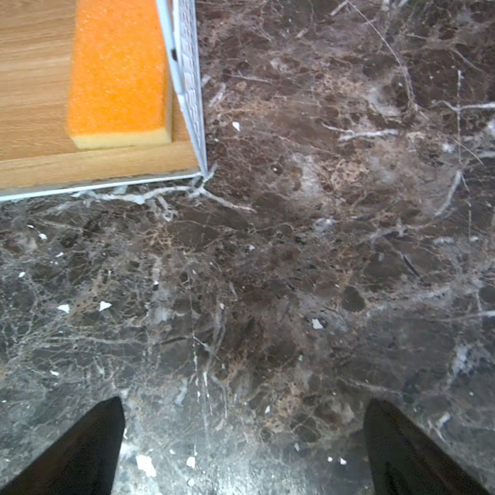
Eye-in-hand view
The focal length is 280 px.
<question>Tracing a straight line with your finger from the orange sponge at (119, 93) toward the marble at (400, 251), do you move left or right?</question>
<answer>right</answer>
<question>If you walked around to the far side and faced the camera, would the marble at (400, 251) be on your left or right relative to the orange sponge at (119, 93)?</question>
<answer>left</answer>
